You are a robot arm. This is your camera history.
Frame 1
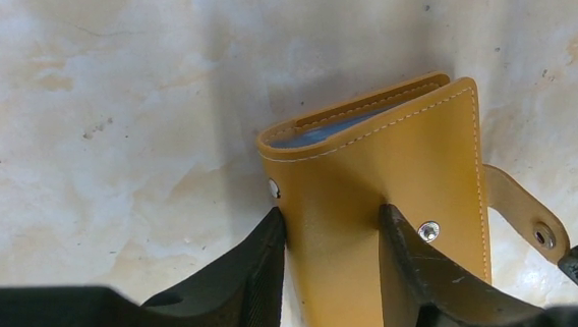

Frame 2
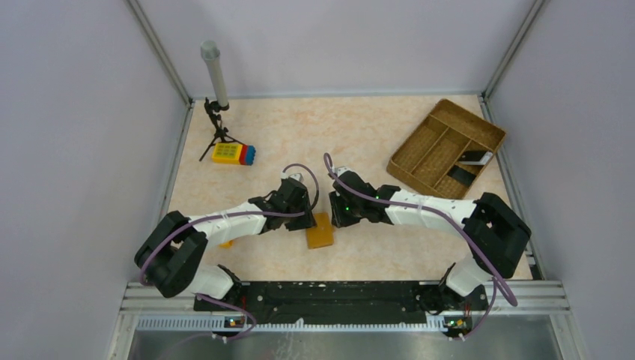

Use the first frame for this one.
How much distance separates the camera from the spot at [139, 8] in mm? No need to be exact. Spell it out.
One hundred sixteen millimetres
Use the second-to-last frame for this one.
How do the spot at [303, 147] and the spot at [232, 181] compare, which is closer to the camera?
The spot at [303, 147]
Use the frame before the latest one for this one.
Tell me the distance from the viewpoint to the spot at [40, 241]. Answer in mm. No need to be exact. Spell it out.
One hundred thirty-five millimetres
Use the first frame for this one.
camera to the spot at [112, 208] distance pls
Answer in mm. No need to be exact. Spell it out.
One hundred thirty-seven millimetres
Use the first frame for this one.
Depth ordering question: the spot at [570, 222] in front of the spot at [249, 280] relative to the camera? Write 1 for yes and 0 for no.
0
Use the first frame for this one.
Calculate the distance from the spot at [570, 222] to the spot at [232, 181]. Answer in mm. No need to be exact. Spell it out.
One hundred seventy-seven millimetres
